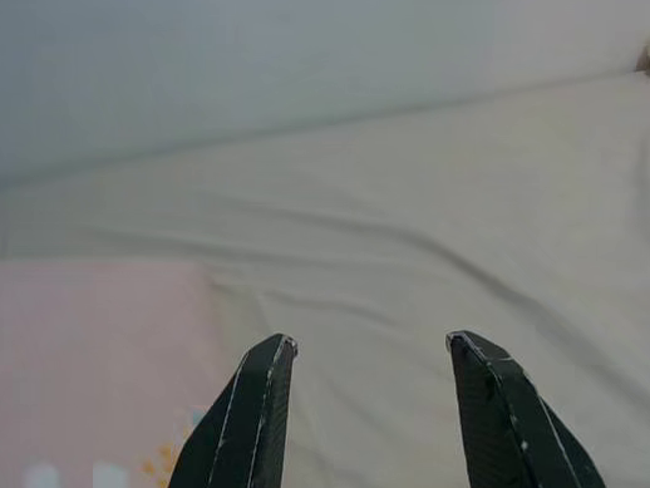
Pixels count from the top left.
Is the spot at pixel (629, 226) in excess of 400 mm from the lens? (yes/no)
Yes.

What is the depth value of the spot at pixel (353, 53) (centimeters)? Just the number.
85

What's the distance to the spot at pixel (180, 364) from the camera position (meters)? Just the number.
0.38

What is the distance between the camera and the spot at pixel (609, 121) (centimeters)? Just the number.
84

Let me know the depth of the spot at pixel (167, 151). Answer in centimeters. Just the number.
86

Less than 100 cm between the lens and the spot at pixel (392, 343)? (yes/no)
Yes.

